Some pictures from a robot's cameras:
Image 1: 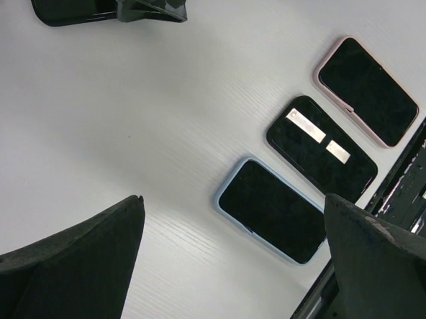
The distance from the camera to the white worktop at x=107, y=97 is 0.341m.
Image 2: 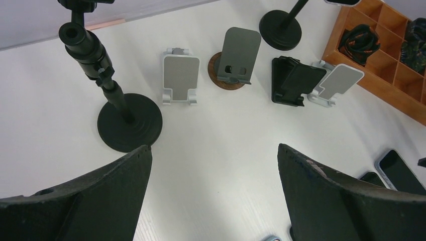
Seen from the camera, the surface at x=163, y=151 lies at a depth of 0.403m.
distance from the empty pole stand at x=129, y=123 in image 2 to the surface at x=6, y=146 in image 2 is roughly 0.193m
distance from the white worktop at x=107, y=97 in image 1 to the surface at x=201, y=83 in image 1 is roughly 0.103m
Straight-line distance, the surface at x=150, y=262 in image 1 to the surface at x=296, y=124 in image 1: 0.236m.
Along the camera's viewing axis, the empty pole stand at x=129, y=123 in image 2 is 0.383m out.
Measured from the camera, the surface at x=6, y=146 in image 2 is 0.348m away.
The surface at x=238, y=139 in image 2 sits 0.443m from the camera.
